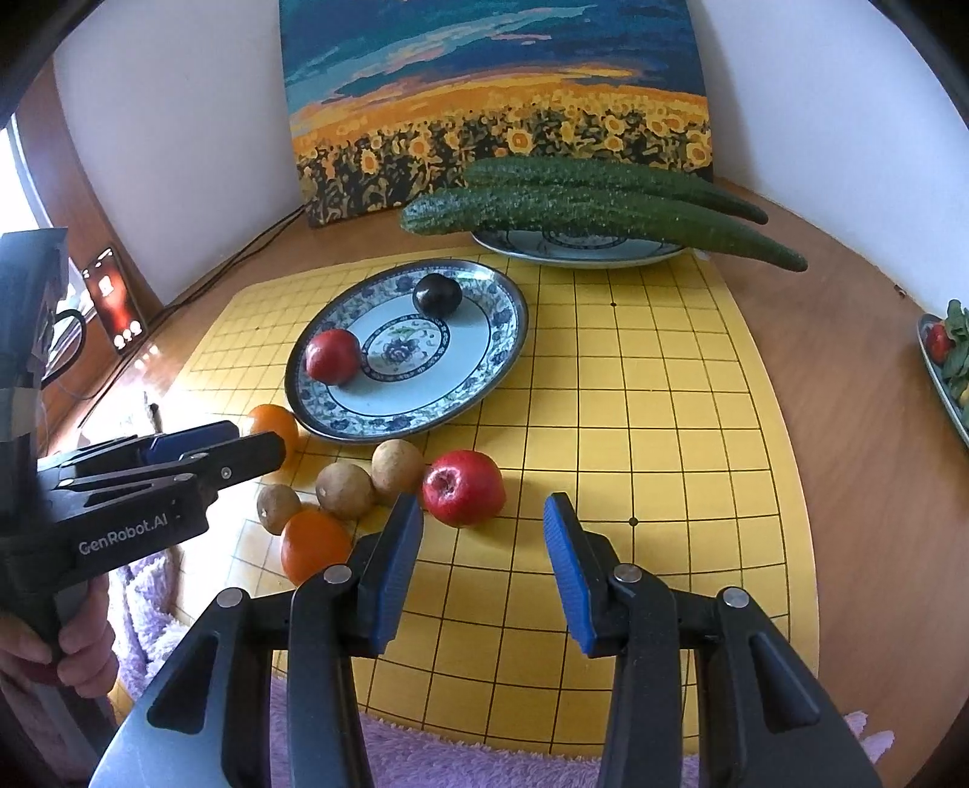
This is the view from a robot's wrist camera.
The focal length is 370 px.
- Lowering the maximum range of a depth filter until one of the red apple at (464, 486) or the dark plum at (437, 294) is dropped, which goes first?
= the dark plum
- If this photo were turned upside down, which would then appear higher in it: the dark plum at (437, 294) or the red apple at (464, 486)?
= the red apple
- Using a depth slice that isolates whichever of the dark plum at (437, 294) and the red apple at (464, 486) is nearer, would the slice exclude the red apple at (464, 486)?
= no
